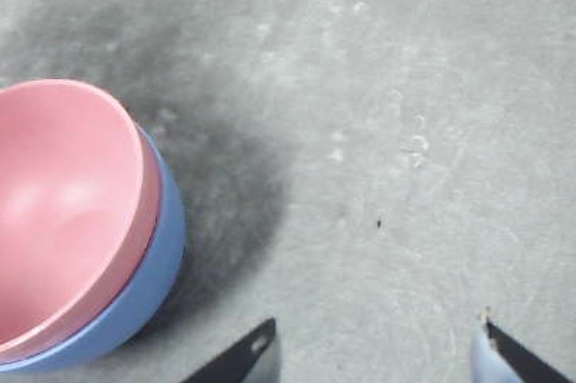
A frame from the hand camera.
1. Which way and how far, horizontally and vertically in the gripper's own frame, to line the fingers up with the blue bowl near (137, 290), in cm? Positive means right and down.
-10.8, 6.9
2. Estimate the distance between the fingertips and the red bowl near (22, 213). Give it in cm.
32.4
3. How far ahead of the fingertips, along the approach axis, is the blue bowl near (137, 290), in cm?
14.7
